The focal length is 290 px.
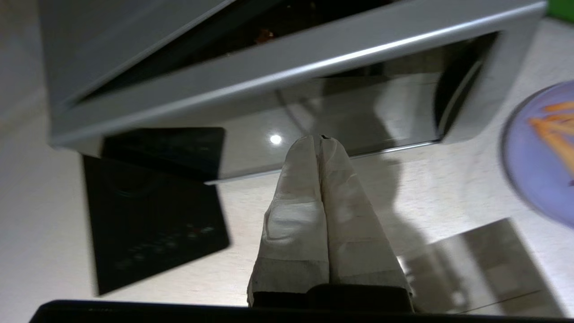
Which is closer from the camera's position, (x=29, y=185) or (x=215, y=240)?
(x=215, y=240)

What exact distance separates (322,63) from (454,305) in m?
0.361

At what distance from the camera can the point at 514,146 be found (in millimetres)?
351

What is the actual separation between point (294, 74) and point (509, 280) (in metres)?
0.373

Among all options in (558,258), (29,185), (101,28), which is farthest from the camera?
(29,185)

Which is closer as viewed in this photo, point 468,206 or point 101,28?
point 101,28

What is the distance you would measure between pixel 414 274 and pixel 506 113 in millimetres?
243

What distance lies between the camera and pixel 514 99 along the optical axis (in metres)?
0.375

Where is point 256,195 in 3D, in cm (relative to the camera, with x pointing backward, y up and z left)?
(-47.6, -5.3, 5.3)

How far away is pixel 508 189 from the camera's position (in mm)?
361

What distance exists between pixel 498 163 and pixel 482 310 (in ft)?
0.600

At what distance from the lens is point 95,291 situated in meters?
0.560

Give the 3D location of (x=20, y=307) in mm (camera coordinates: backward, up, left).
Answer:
(-625, -314, 581)

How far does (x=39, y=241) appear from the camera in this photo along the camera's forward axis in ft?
2.124

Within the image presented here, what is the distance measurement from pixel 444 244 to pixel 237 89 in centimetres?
34.2

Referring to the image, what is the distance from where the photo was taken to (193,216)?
0.510 metres

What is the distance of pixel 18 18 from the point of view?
1.773 ft

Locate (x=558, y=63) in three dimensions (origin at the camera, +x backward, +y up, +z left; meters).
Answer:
(-0.365, 0.126, -0.343)

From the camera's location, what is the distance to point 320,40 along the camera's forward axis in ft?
0.505

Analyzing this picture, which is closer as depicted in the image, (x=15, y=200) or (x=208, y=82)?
(x=208, y=82)

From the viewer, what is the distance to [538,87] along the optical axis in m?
0.368

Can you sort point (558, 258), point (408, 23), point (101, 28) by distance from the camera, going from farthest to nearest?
point (558, 258)
point (101, 28)
point (408, 23)

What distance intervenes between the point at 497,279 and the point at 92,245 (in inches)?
27.46
